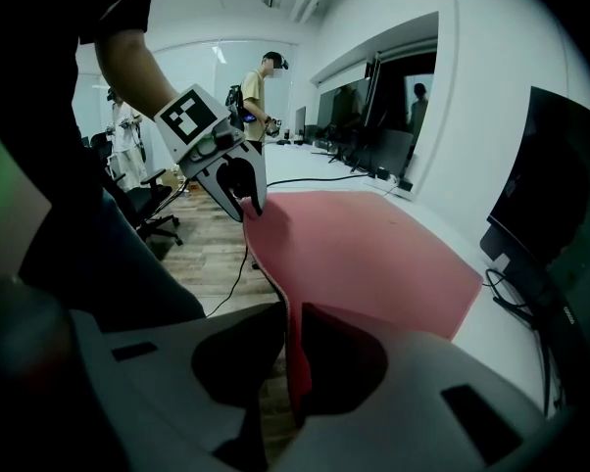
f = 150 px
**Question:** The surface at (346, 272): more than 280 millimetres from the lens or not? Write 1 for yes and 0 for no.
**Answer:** 0

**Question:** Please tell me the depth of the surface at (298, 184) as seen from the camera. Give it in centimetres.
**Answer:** Somewhere near 42.0 centimetres.

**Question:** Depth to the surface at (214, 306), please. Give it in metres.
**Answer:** Roughly 0.817 metres from the viewpoint.

